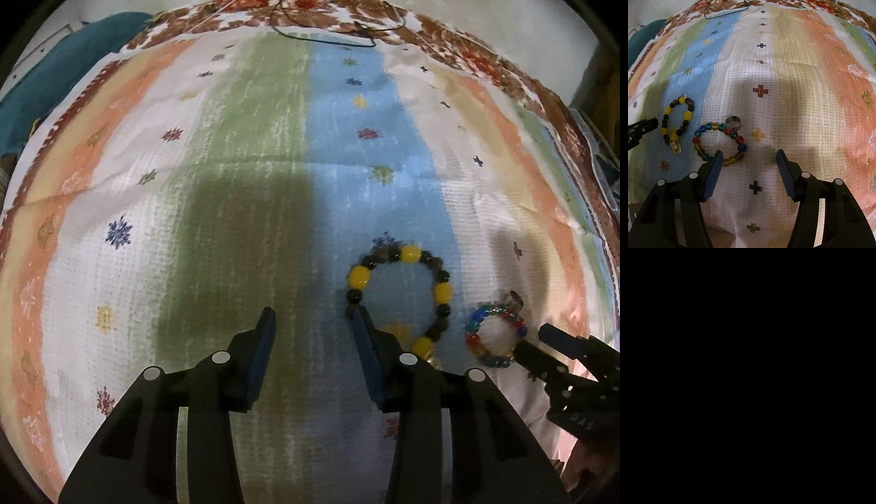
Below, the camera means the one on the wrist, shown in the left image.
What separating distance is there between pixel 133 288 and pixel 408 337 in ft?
0.57

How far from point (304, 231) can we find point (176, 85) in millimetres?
263

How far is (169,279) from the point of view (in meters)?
0.12

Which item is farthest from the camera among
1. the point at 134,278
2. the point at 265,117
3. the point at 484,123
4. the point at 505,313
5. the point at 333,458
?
the point at 484,123

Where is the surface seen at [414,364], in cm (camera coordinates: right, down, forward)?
(3.4, 3.7, 7.0)

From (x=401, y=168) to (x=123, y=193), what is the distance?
22.7 centimetres

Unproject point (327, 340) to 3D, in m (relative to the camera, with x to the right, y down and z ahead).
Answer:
(0.008, 0.047, 0.126)

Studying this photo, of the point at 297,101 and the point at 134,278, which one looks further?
the point at 297,101

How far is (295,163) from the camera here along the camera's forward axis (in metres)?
0.17

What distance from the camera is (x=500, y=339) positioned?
133mm

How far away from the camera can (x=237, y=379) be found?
0.07 metres

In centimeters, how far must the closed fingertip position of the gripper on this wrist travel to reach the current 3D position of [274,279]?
3.1

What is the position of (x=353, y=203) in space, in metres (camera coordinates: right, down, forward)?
(0.027, -0.036, 0.160)

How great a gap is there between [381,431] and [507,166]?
32.1cm

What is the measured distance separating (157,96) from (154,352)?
282mm

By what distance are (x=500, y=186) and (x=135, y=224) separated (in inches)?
13.44

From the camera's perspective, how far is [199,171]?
6.06 inches

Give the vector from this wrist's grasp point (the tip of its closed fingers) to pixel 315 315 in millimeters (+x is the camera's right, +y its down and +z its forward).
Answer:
(1, -2, 0)

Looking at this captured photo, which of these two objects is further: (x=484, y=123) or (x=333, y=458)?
(x=484, y=123)

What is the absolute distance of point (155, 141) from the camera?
16.6 cm

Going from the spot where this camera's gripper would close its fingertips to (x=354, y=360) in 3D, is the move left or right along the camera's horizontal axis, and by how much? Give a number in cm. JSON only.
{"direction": "right", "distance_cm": 2.3}

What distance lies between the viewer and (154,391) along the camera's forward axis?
5.3 cm

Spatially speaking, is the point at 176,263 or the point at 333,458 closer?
the point at 333,458

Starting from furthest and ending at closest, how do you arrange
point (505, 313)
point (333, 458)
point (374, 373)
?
point (505, 313) > point (333, 458) > point (374, 373)

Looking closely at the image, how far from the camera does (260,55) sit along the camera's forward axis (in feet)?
0.79

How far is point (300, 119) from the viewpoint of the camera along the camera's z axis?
0.625 feet

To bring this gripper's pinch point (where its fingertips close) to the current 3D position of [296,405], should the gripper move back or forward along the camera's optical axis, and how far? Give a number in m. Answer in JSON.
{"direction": "back", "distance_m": 0.022}
